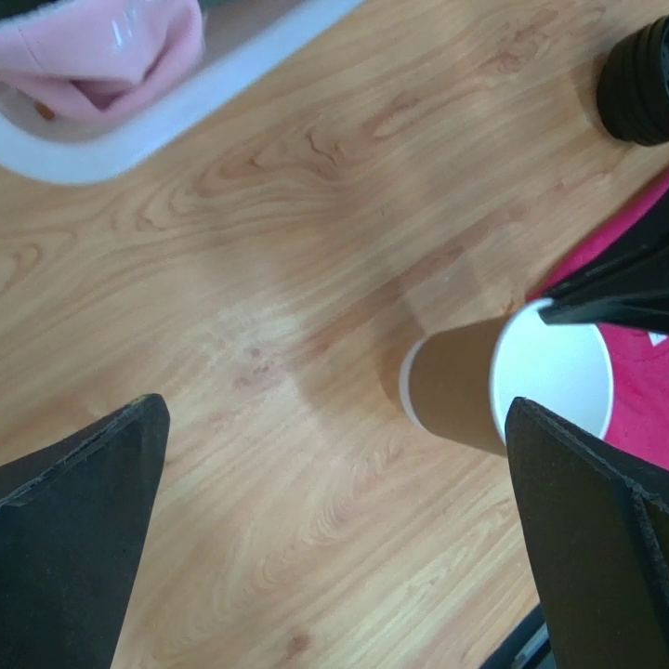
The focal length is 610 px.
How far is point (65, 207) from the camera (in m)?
0.303
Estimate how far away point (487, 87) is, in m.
0.431
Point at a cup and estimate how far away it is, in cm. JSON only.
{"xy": [485, 363], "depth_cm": 28.9}
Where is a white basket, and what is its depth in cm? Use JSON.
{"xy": [59, 151], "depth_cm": 20.6}
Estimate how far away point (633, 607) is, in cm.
8.6
